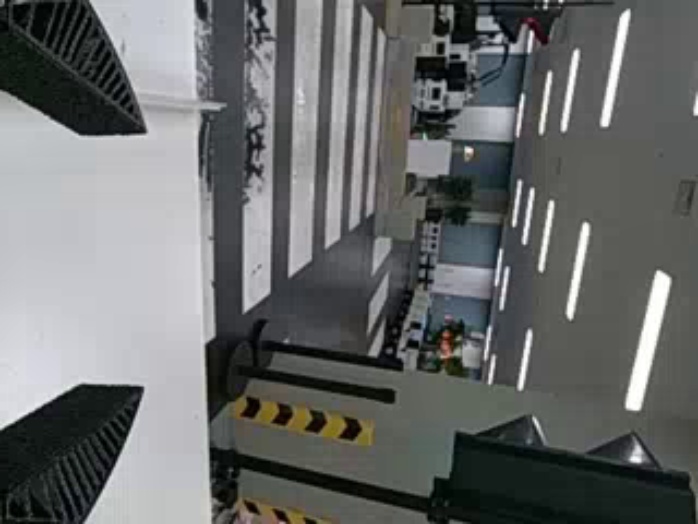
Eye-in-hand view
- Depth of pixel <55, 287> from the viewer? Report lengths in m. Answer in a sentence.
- Pixel <55, 287> lies at roughly 0.40m from the camera.
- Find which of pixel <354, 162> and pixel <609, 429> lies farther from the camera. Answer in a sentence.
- Checking pixel <354, 162> against pixel <609, 429>, the farther from the camera turns out to be pixel <354, 162>.
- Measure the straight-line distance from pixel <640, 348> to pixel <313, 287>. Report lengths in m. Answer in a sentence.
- The distance of pixel <640, 348> from pixel <313, 287> is about 2.73m.
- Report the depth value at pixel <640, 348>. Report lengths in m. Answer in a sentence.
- The depth of pixel <640, 348> is 4.03m.
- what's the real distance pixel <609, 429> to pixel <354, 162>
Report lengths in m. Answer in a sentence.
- Pixel <354, 162> lies at a distance from pixel <609, 429> of about 3.34m.
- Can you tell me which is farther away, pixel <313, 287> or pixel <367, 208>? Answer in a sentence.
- Of pixel <313, 287> and pixel <367, 208>, the more distant from the viewpoint is pixel <367, 208>.
